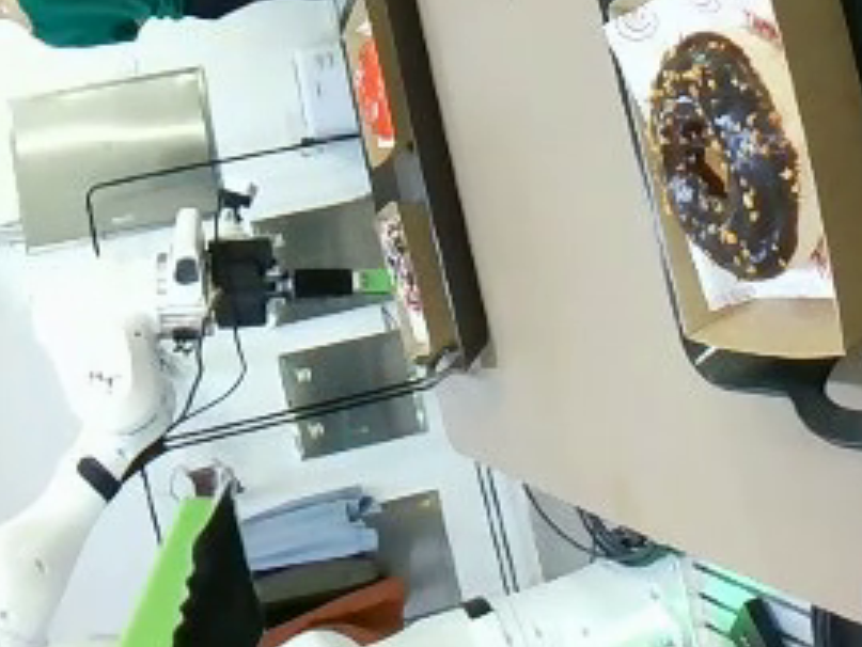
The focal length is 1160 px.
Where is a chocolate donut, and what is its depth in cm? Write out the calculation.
Location: (729, 152)
Edges: (693, 38), (761, 278)
Size in pixels = √((761 − 693)² + (278 − 38)²) = 249 px
Physical size ≈ 9.0 cm
Depth = focal length × physical size / size in pixels = 1160 × 9.0 / 249 = 41.9 cm
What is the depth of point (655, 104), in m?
0.451
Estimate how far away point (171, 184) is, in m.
4.283
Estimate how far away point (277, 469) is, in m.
4.425
